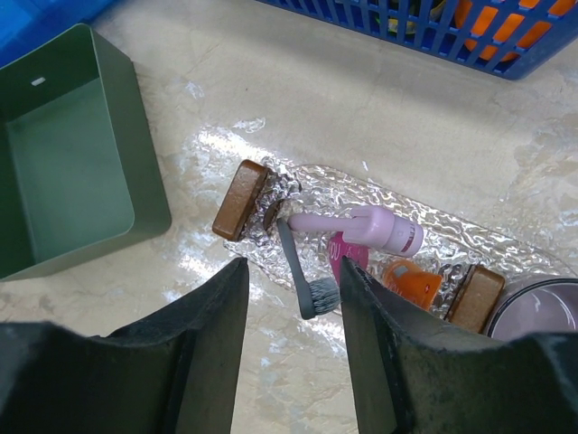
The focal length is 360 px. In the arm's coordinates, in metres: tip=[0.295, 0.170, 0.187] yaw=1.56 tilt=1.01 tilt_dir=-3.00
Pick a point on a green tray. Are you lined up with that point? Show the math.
Green tray: at (83, 196)
Where the gripper would land if lowered vertically: (342, 264)
Offset right in the picture ≈ -0.281 m
Offset up in the picture ≈ 0.074 m
Picture right, in the arm's axes = (cos(yaw), sin(yaw)) = (cos(1.56), sin(1.56)) = (0.011, 1.000)
Picture up, in the arm's axes = (-sin(yaw), cos(yaw)) = (-1.000, 0.011)
Move = offset right * picture right + offset up * picture up = -0.281 * (0.011, 1.000) + 0.074 * (-1.000, 0.011) = (-0.077, -0.280) m
Goal = tip + move = (0.295, 0.170) + (-0.077, -0.280) = (0.218, -0.110) m
Distance to move = sqrt((-0.077)^2 + (-0.280)^2) = 0.290 m
Lined up (within 0.02 m)? 0.290 >= 0.02, so no
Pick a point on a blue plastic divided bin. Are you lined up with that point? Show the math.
Blue plastic divided bin: at (434, 35)
Where the gripper would land if lowered vertically: (342, 264)
Offset right in the picture ≈ 0.081 m
Offset up in the picture ≈ 0.177 m
Picture right, in the arm's axes = (cos(yaw), sin(yaw)) = (cos(1.56), sin(1.56)) = (0.011, 1.000)
Picture up, in the arm's axes = (-sin(yaw), cos(yaw)) = (-1.000, 0.011)
Move = offset right * picture right + offset up * picture up = 0.081 * (0.011, 1.000) + 0.177 * (-1.000, 0.011) = (-0.176, 0.083) m
Goal = tip + move = (0.295, 0.170) + (-0.176, 0.083) = (0.119, 0.253) m
Distance to move = sqrt((-0.176)^2 + 0.083^2) = 0.195 m
Lined up (within 0.02 m)? 0.195 >= 0.02, so no
